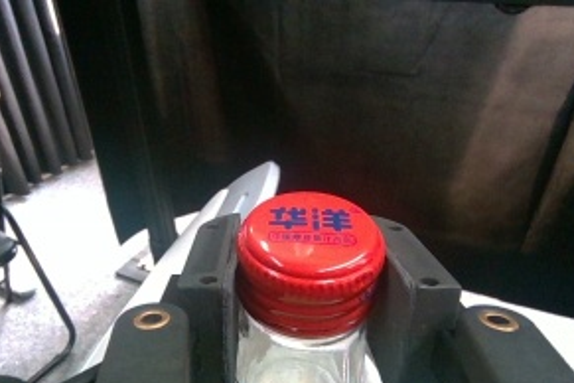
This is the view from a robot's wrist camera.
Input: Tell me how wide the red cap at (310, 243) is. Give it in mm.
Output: My estimate is 28 millimeters.
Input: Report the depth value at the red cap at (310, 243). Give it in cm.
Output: The depth is 8.9 centimeters.
